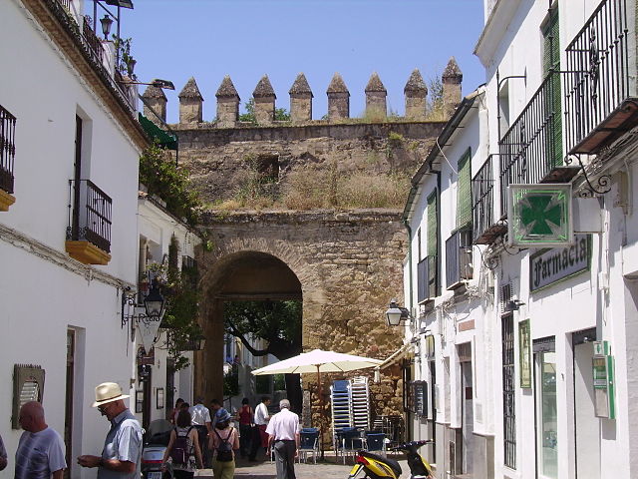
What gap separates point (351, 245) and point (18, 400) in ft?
44.9

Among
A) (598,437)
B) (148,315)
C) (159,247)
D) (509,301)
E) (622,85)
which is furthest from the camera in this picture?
(159,247)

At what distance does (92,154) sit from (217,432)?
4.13m

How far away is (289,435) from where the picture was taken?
1452cm

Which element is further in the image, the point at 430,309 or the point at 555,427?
the point at 430,309

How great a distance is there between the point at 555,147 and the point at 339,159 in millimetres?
17626

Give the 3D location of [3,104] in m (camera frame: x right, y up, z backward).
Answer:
(-3.10, 1.33, -9.44)

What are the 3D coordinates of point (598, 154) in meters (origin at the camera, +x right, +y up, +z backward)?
(2.09, 0.64, -7.19)

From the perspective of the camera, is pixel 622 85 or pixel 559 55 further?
pixel 559 55

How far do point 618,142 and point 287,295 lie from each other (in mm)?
19493

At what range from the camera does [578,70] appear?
24.6 feet

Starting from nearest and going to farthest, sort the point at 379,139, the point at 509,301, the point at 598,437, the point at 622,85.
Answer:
1. the point at 622,85
2. the point at 598,437
3. the point at 509,301
4. the point at 379,139

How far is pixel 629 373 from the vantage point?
686cm

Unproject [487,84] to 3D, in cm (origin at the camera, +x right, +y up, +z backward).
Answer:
(215, 197, -1222)

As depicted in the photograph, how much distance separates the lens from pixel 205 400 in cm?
2416

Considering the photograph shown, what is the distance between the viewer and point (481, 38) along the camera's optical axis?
1168cm

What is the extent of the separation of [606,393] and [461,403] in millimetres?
7324

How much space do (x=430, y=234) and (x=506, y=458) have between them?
6407 mm

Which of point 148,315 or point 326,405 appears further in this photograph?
point 326,405

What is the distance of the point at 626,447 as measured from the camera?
689 centimetres

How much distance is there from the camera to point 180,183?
20672mm

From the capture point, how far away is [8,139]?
9211 millimetres

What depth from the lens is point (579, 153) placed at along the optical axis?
7.19 meters
